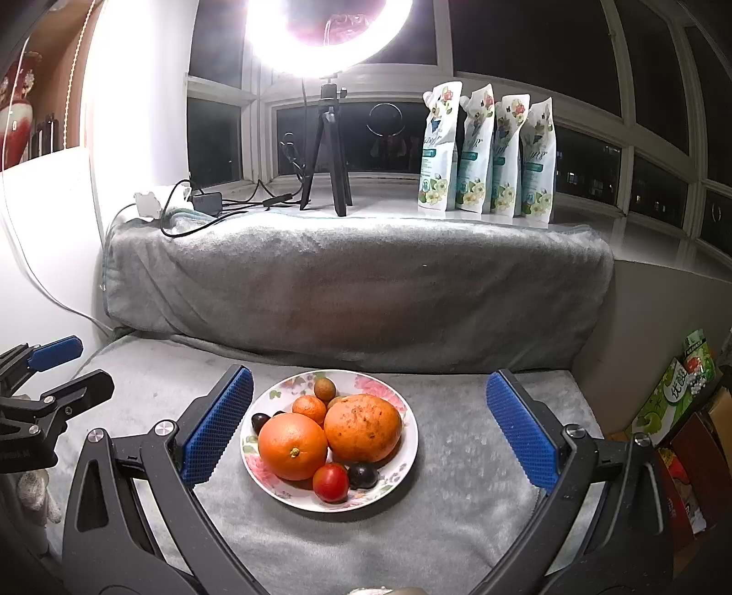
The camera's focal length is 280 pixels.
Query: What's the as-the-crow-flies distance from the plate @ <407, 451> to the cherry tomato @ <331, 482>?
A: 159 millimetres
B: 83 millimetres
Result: B: 83 millimetres
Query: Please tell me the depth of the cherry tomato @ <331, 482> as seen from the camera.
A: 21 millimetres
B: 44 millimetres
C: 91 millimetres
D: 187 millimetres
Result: D: 187 millimetres
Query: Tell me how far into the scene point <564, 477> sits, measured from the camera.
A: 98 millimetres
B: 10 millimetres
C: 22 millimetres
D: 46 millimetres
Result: D: 46 millimetres
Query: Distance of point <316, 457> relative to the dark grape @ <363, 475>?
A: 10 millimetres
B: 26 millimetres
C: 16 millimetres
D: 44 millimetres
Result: D: 44 millimetres
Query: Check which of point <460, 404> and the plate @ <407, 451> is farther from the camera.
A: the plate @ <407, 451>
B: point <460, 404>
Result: B: point <460, 404>
